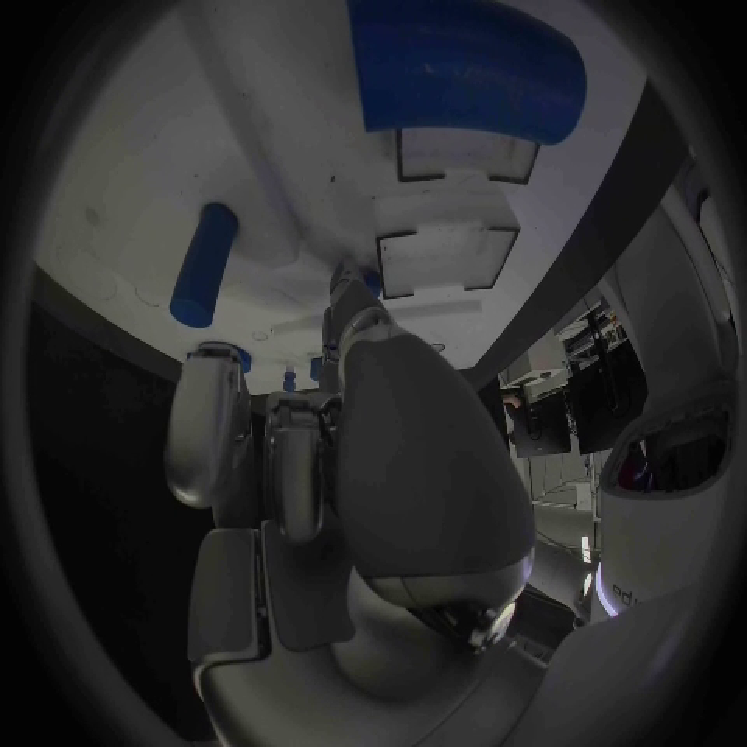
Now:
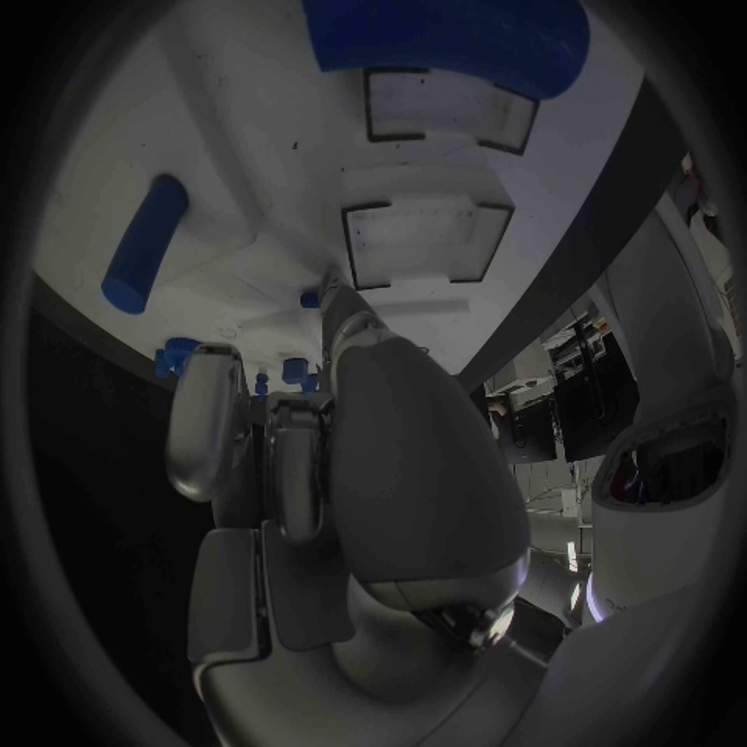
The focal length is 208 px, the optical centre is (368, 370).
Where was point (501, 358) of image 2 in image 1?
[513, 352]
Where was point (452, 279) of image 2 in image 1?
[466, 287]
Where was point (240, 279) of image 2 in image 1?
[277, 289]
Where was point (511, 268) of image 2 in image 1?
[519, 273]
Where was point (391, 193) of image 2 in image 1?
[416, 222]
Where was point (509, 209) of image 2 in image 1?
[515, 230]
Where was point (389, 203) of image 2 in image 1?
[415, 231]
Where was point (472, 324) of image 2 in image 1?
[484, 322]
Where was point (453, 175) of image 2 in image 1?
[467, 201]
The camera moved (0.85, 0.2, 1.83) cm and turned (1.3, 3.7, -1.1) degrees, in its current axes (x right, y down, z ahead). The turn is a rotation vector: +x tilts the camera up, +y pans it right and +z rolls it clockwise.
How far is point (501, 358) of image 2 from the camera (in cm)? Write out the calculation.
Same point in image 1: (513, 352)
Lens distortion: too large to triangulate
Depth ~ 27.0 cm
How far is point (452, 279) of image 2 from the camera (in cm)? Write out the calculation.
Same point in image 1: (466, 287)
Lens distortion: too large to triangulate
Depth ~ 9.8 cm
